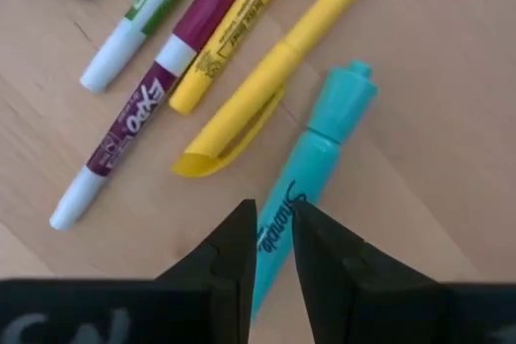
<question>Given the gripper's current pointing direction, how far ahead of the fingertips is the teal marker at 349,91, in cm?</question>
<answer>1.5 cm</answer>
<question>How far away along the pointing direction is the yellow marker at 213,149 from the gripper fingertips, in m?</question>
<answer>0.018 m</answer>
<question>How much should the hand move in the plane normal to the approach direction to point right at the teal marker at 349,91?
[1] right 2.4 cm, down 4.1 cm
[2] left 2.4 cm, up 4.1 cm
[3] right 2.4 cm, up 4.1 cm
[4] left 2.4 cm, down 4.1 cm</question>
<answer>[3]</answer>
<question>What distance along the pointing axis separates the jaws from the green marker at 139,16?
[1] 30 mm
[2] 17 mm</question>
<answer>[1]</answer>
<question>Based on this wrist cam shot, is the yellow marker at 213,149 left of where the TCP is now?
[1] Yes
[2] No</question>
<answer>[1]</answer>
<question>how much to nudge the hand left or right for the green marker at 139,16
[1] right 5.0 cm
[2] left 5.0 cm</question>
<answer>[2]</answer>
